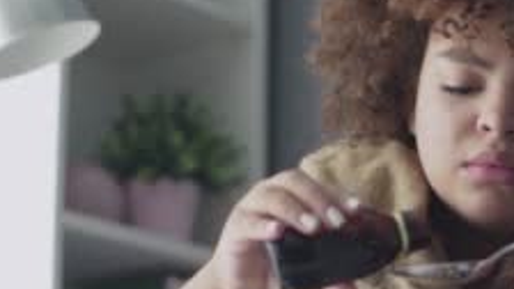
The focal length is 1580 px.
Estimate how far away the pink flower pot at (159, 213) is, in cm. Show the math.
Opposite edges: (127, 209), (199, 209)
Actual size: about 11.0 cm
Size in the image = 199 - 127 = 72 px
Distance = focal length * actual size / size in the image = 1580 * 11.0 / 72 = 241.4 cm
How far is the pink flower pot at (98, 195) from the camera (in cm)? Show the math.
Opposite edges: (64, 192), (124, 193)
Actual size: about 8.8 cm
Size in the image = sqrt((124 - 64)^2 + (193 - 192)^2) = 60 px
Distance = focal length * actual size / size in the image = 1580 * 8.8 / 60 = 231.7 cm
